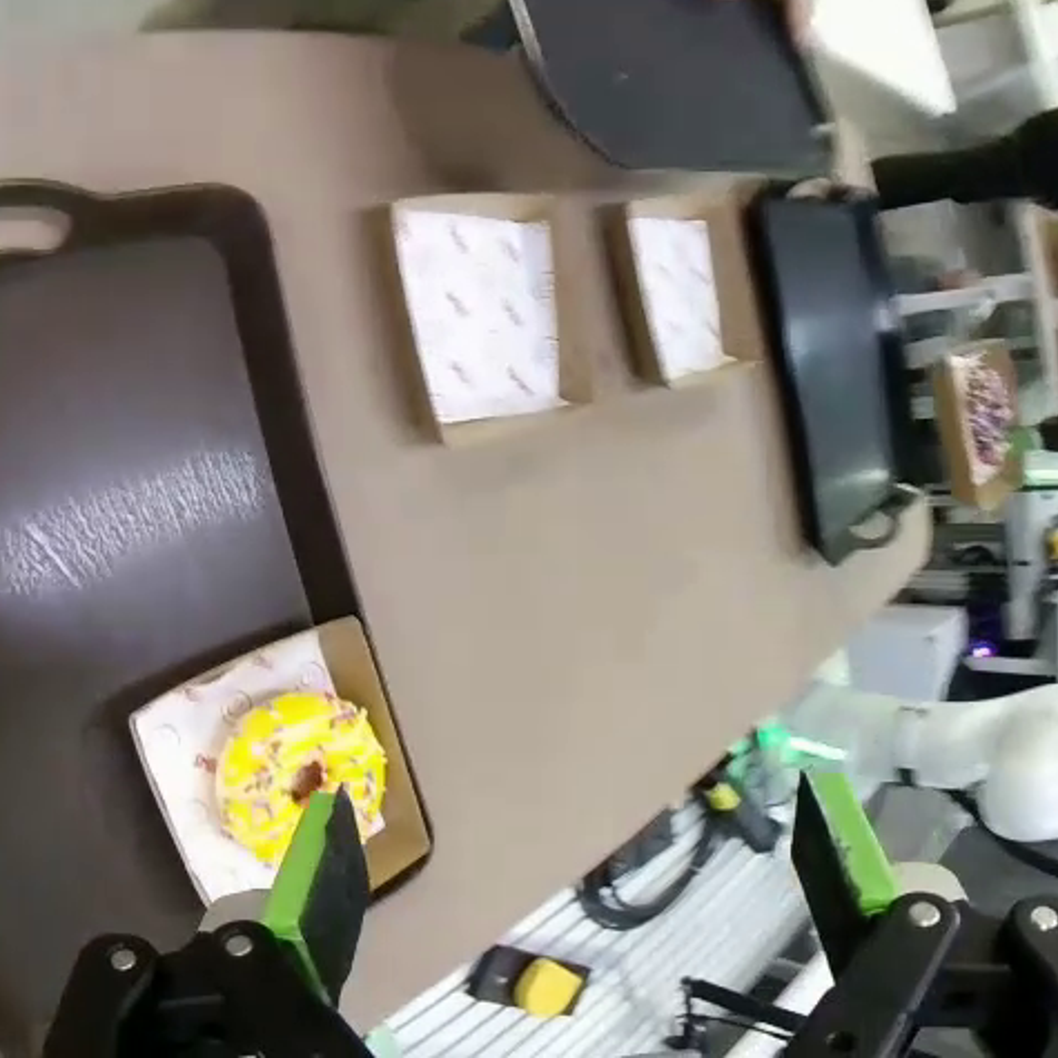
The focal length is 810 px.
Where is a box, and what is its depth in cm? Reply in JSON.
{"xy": [471, 290], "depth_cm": 49.0}
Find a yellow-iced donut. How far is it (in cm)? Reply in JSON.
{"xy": [304, 745], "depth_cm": 37.3}
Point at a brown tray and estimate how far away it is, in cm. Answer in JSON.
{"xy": [119, 524], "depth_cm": 33.5}
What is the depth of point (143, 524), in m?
0.344
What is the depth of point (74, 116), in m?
0.304
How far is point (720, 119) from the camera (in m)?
0.491
